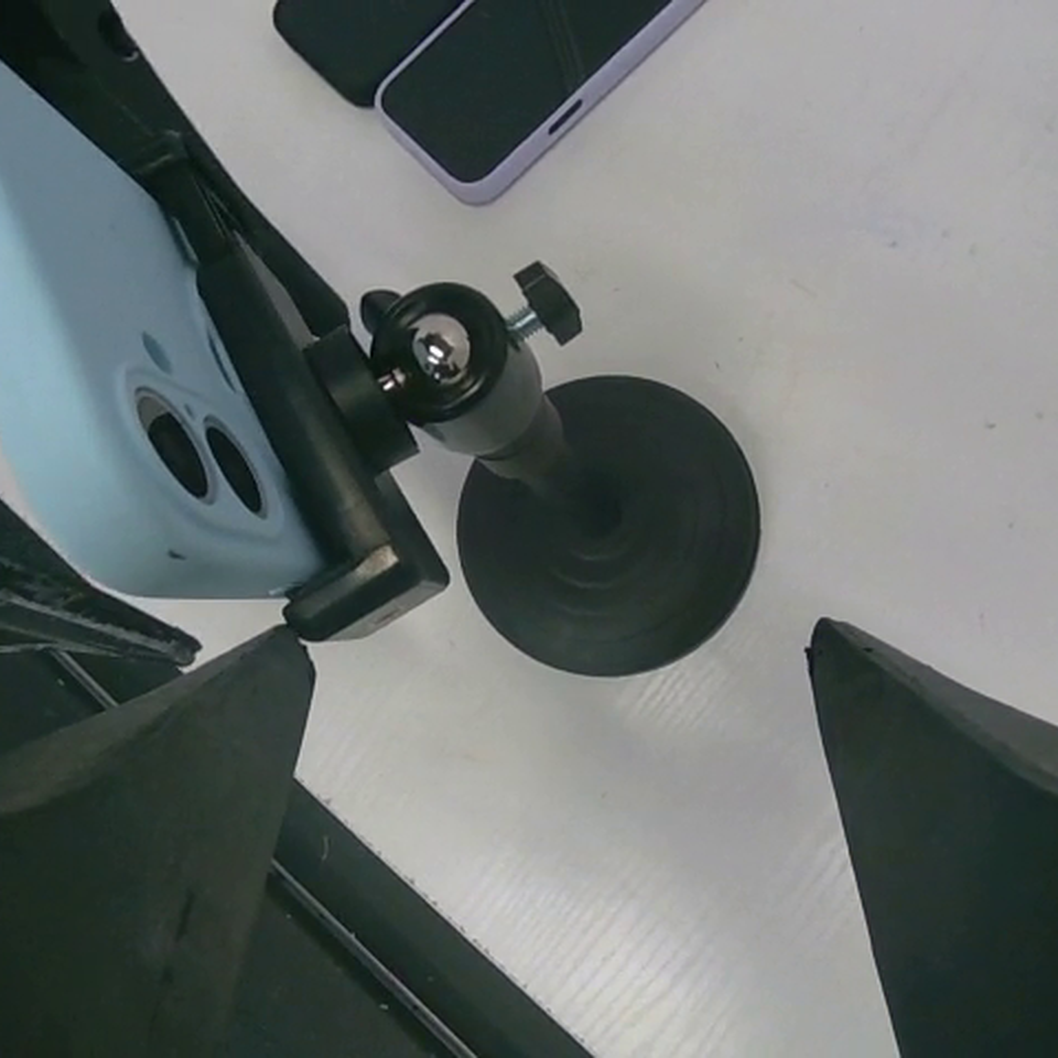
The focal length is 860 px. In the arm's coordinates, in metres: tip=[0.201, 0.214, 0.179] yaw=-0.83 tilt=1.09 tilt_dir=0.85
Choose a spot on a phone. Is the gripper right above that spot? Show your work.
Phone: at (510, 71)
Going straight down, the gripper lands at: (664, 679)
Offset right in the picture ≈ -0.056 m
Offset up in the picture ≈ 0.249 m
Picture right, in the arm's axes = (cos(yaw), sin(yaw)) = (cos(-0.83), sin(-0.83)) = (0.675, -0.738)
Picture up, in the arm's axes = (-sin(yaw), cos(yaw)) = (0.738, 0.675)
Move = offset right · picture right + offset up · picture up = -0.056 · (0.675, -0.738) + 0.249 · (0.738, 0.675) = (0.146, 0.209) m
Goal = tip + move = (0.201, 0.214) + (0.146, 0.209) = (0.347, 0.423) m
Distance to move = √(0.146² + 0.209²) = 0.255 m
Lined up (within 0.02 m)? 0.255 ≥ 0.02, so no
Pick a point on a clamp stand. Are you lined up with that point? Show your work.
Clamp stand: at (607, 508)
Going straight down, the gripper lands at: (664, 679)
Offset right in the picture ≈ -0.017 m
Offset up in the picture ≈ 0.060 m
Picture right, in the arm's axes = (cos(yaw), sin(yaw)) = (cos(-0.83), sin(-0.83)) = (0.675, -0.738)
Picture up, in the arm's axes = (-sin(yaw), cos(yaw)) = (0.738, 0.675)
Move = offset right · picture right + offset up · picture up = -0.017 · (0.675, -0.738) + 0.060 · (0.738, 0.675) = (0.033, 0.053) m
Goal = tip + move = (0.201, 0.214) + (0.033, 0.053) = (0.234, 0.267) m
Distance to move = √(0.033² + 0.053²) = 0.062 m
Lined up (within 0.02 m)? 0.062 ≥ 0.02, so no
